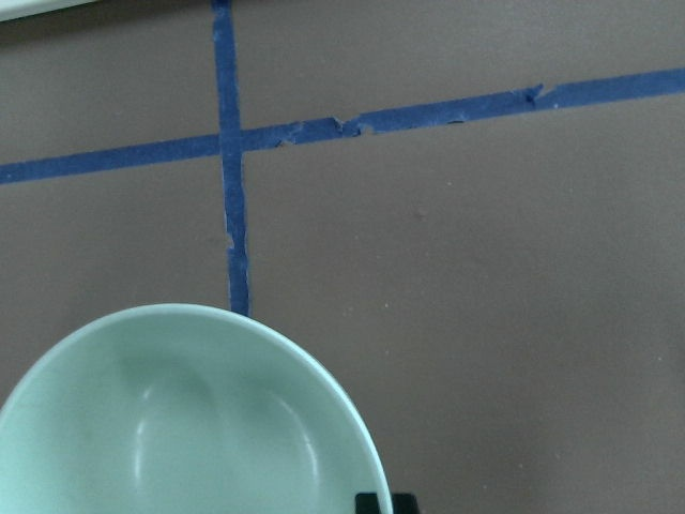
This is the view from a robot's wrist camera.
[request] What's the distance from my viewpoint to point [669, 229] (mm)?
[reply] 188 millimetres
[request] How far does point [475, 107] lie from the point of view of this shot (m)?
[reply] 0.204 metres
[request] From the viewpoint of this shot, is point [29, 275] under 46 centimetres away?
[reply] Yes
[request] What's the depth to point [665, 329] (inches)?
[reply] 7.3 inches
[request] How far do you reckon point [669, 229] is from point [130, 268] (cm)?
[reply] 22.4 centimetres
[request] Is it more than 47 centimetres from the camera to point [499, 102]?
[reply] No
